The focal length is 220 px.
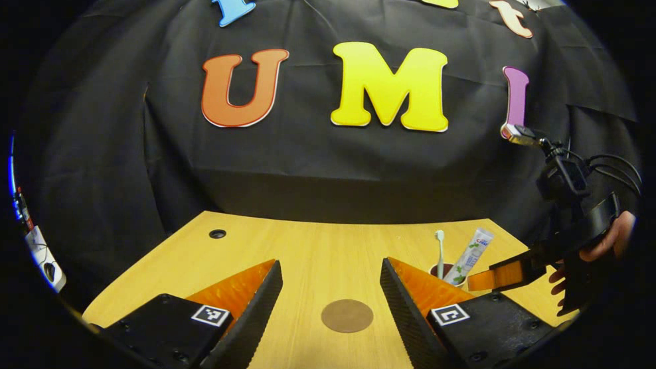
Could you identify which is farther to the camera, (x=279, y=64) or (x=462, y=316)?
(x=279, y=64)

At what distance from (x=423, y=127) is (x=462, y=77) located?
0.806 ft

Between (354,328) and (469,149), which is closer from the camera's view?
(354,328)

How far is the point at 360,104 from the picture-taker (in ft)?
1.83

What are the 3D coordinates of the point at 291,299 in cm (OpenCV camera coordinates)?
(-7.0, 24.6, 34.1)

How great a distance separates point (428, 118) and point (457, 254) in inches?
17.84

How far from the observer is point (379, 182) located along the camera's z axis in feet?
2.04

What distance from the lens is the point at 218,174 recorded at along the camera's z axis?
2.038 feet

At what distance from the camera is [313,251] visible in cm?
50.5

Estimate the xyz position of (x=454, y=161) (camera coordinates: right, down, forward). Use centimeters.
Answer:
(39.3, -7.8, 57.4)

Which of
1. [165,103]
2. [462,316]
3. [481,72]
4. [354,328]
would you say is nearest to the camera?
[462,316]

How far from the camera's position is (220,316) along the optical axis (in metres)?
0.07

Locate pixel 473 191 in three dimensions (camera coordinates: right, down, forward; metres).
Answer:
(0.505, 0.033, 0.617)

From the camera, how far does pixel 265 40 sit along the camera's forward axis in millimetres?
512

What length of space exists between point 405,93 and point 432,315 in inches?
24.55

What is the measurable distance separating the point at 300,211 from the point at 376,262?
0.983 feet

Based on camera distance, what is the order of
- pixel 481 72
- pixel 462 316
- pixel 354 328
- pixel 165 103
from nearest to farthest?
pixel 462 316 < pixel 354 328 < pixel 481 72 < pixel 165 103

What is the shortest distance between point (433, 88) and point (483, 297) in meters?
0.65

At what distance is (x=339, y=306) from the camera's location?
32.8 cm

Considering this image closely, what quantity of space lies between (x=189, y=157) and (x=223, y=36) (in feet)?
1.65

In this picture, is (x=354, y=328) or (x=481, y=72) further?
(x=481, y=72)

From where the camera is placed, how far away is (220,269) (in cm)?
39.4

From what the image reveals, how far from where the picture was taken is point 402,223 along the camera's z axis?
666 millimetres
